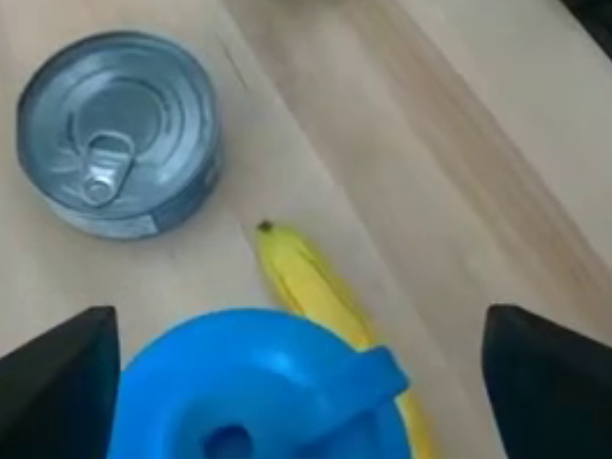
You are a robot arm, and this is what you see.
Q1. What's the distance to pixel column 323, row 142 from the camera position? (in centimetres)
A1. About 33.4 cm from the camera.

Q2. Please report the distance between the lens and pixel column 506, row 413. (in centimetres)
A2. It's 10.4 cm away.

Q3. What's the depth of pixel column 286, row 381 in this frame? (in centimetres)
A3. Depth: 11.7 cm.

Q4. Camera-to-pixel column 436, row 202 range? (in centimetres)
A4. About 32.6 cm.

Q5. When you look at this picture and think about how far things are from the camera, which would you say is nearer, pixel column 242, row 54 or pixel column 263, row 439?
A5. Pixel column 263, row 439, it seems.

Q6. What distance separates pixel column 439, row 8 from the camera? (in centimetres)
A6. It's about 35.9 cm away.

